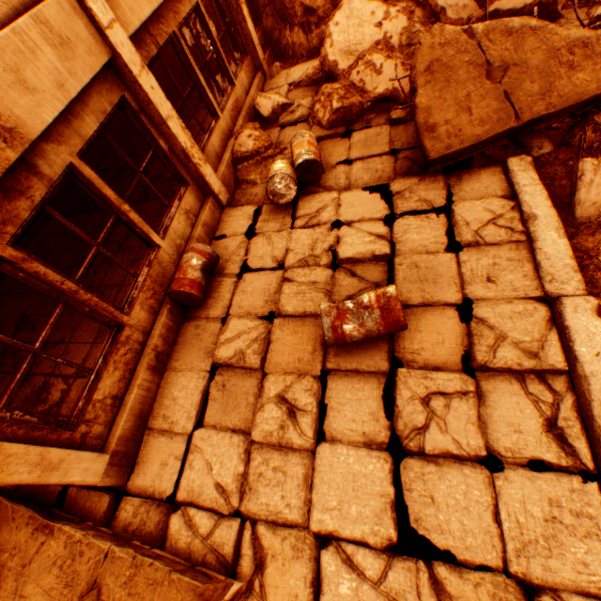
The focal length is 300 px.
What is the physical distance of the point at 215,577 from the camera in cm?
282

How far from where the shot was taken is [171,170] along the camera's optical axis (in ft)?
17.1

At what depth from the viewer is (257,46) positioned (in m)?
8.03

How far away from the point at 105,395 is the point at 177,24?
20.8 feet

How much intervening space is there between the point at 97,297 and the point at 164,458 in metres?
2.25

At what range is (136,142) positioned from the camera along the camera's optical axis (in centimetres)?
859

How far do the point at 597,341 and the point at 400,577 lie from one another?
2915mm

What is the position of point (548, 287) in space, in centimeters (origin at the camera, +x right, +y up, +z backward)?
(280, 14, -338)

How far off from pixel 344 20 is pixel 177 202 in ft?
18.2

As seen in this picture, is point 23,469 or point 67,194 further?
point 67,194

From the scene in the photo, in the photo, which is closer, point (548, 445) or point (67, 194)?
point (548, 445)

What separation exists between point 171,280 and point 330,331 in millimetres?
3037

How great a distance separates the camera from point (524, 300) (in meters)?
3.43

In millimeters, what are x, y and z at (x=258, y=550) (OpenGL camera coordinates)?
(-428, -2560, -3074)

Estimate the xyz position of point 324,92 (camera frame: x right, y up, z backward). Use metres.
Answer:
(0.51, 4.47, -6.46)

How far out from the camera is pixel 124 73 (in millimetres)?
4207

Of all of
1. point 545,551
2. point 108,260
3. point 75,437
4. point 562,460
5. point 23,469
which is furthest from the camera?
point 108,260

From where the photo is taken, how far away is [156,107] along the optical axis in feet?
15.0

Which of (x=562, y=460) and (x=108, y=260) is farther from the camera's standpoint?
(x=108, y=260)

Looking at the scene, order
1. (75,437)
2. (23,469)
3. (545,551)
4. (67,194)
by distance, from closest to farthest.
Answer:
(545,551)
(23,469)
(75,437)
(67,194)

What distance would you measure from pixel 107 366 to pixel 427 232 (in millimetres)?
4743

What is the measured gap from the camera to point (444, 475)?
2.89 meters

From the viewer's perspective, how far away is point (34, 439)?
3.09 meters
